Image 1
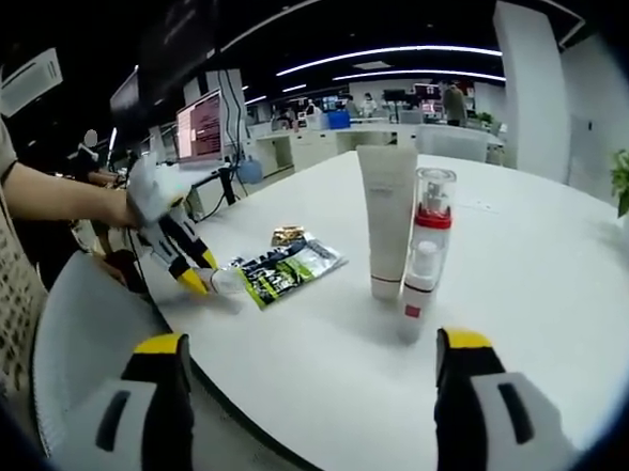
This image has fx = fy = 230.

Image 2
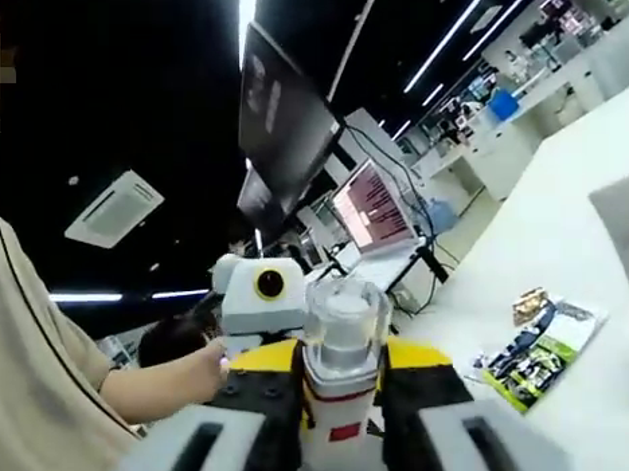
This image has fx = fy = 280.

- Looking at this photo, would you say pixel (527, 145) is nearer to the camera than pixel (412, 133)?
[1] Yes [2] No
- 1
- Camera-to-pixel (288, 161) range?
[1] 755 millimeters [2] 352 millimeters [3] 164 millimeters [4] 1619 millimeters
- 1
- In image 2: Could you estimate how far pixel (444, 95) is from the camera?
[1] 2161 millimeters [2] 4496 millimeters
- 2
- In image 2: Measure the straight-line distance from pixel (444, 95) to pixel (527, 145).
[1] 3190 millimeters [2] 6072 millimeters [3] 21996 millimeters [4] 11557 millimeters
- 1
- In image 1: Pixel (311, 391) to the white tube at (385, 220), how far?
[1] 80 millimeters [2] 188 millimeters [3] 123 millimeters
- 2
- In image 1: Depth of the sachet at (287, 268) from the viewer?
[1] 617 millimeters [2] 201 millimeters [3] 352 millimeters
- 3
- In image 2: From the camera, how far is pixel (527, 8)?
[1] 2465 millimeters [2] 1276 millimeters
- 1
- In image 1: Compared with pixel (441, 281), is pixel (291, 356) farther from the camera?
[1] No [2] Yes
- 1
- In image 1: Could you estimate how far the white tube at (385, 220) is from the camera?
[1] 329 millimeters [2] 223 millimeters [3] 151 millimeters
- 2
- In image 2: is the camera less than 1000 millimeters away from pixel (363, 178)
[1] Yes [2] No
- 1
